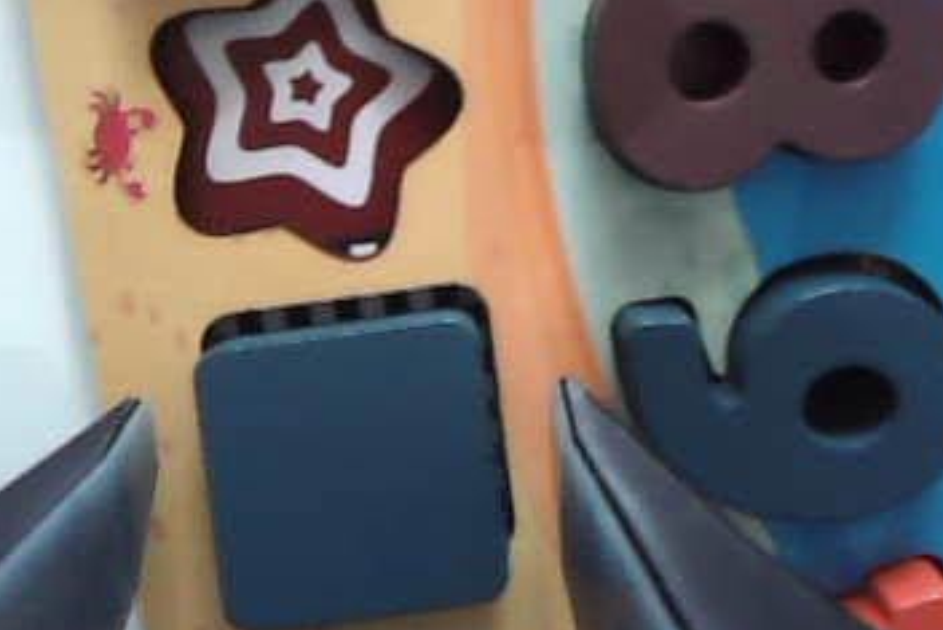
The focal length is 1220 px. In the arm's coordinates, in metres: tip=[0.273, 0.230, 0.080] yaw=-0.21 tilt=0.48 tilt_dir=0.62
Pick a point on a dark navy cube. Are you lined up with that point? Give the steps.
Dark navy cube: at (357, 467)
Going straight down, the gripper lands at: (349, 424)
Offset right in the image ≈ 0.002 m
Offset up in the image ≈ -0.006 m
Image right, in the arm's axes = (cos(yaw), sin(yaw)) = (cos(-0.21), sin(-0.21)) = (0.978, -0.208)
Image up, in the arm's axes = (-sin(yaw), cos(yaw)) = (0.208, 0.978)
Move = offset right × image right + offset up × image up = 0.002 × (0.978, -0.208) + (-0.006) × (0.208, 0.978) = (0.001, -0.006) m
New position = tip + move = (0.273, 0.230) + (0.001, -0.006) = (0.274, 0.224) m
Distance to move = √(0.001² + (-0.006)²) = 0.006 m
Lined up (within 0.02 m)? 0.006 < 0.02, so yes
